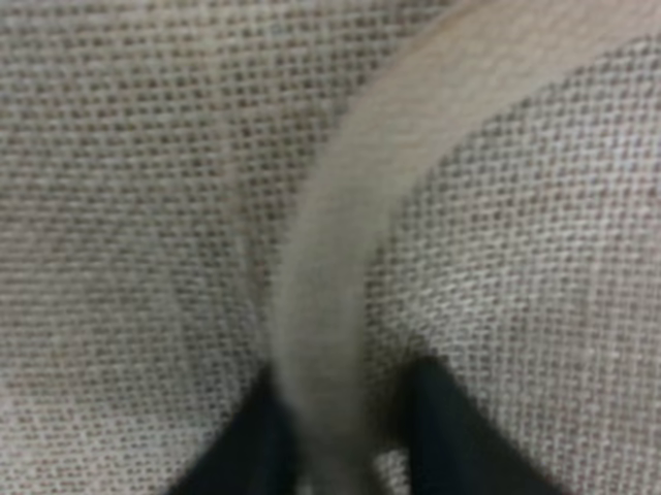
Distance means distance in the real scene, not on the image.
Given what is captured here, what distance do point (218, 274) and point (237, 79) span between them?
37 millimetres

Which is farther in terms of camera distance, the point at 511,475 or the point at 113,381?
the point at 113,381

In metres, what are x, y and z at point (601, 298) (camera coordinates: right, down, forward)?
(0.047, 0.008, 0.112)

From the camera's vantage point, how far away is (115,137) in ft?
0.337

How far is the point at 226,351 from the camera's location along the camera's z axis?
12.3cm

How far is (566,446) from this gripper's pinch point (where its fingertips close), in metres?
0.042

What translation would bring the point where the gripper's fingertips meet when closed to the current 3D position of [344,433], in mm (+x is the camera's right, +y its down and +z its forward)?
(-2, 2, -13)

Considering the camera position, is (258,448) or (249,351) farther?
(249,351)

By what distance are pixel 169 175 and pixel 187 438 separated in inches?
2.26

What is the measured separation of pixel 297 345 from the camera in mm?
118

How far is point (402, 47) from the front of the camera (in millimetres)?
99

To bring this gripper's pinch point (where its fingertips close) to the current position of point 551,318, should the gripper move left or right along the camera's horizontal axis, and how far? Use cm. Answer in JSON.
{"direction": "right", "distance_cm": 3.5}

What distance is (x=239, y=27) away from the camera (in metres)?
0.098

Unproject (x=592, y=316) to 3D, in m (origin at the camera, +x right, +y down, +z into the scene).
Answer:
(0.046, 0.012, 0.113)

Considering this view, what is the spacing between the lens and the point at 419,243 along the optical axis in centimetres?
10.7

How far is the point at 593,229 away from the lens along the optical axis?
107 millimetres

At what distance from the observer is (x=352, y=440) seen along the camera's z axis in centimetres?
11.2

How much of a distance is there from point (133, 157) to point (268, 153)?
0.022 meters

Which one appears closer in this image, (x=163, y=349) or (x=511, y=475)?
(x=511, y=475)

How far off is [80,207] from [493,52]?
72 mm

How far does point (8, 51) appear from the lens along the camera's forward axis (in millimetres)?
98

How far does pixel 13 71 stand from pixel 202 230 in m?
0.038

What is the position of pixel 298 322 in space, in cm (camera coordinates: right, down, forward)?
(-0.7, 1.3, 11.7)

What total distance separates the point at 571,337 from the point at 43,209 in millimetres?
95
